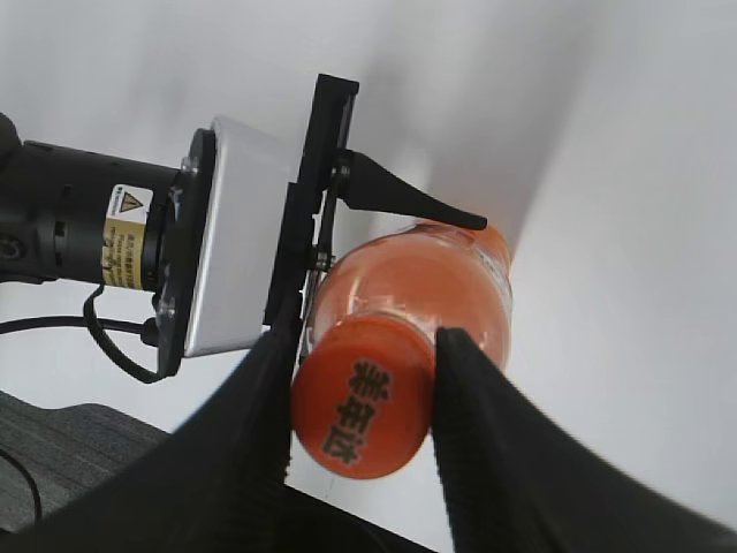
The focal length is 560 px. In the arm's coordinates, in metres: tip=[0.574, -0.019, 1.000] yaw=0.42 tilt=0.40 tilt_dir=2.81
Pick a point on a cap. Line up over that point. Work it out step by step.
Cap: pixel (363, 398)
Going straight down, the gripper lands at: (365, 374)
Error right in the picture ≈ 0.003 m
Error up in the picture ≈ 0.000 m
Picture right, in the arm's axes = (cos(yaw), sin(yaw)) = (cos(0.42), sin(0.42)) = (0.913, 0.408)
Picture up, in the arm's axes = (-sin(yaw), cos(yaw)) = (-0.408, 0.913)
Move = error right × picture right + error up × picture up = 0.003 × (0.913, 0.408) + 0.000 × (-0.408, 0.913) = (0.003, 0.001) m
Target = tip + move = (0.574, -0.019) + (0.003, 0.001) = (0.577, -0.018) m
Distance to move = √(0.003² + 0.001²) = 0.003 m
Lined up before the move (within 0.02 m)? 0.003 < 0.02, so yes
